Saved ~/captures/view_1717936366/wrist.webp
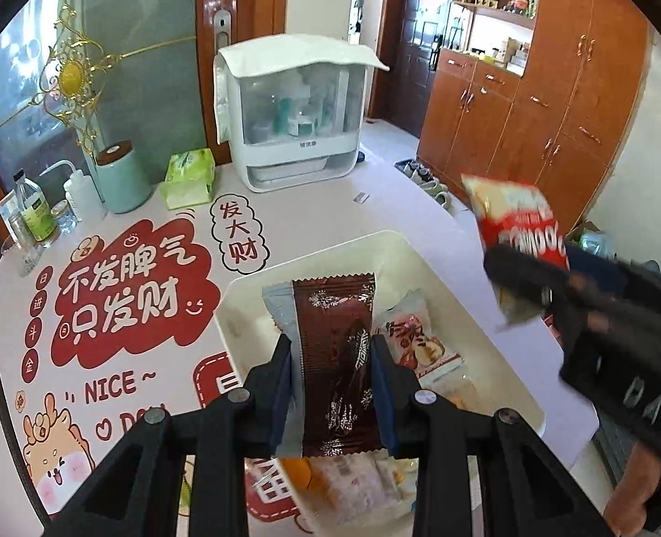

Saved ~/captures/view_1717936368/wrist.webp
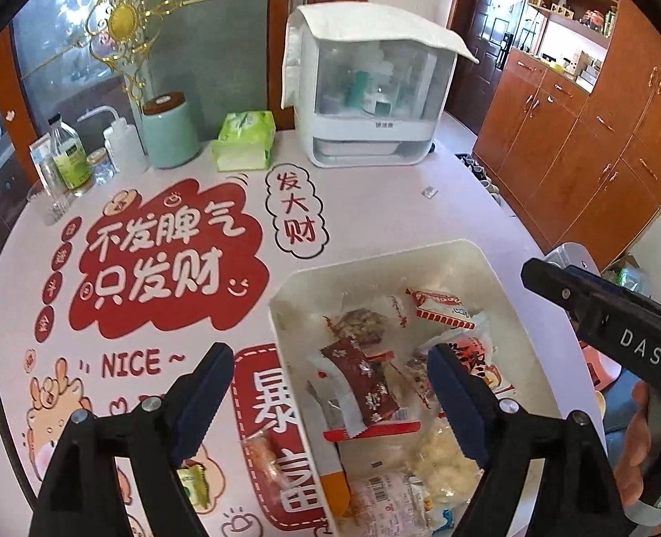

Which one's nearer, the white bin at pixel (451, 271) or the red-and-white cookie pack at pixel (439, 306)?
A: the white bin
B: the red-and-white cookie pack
B
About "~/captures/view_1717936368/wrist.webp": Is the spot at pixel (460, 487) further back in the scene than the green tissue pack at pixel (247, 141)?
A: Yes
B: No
B
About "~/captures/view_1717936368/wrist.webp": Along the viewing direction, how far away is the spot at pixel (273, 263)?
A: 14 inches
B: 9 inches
A
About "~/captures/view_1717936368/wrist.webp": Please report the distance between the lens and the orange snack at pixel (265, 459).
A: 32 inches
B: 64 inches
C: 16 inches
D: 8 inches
D
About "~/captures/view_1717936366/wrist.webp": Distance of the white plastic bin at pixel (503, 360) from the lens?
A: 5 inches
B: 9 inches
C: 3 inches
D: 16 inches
B
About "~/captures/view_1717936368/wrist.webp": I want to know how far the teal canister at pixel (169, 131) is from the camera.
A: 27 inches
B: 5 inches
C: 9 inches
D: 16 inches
D
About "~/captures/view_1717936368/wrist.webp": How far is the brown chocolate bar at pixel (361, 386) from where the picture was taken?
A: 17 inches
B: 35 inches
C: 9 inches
C
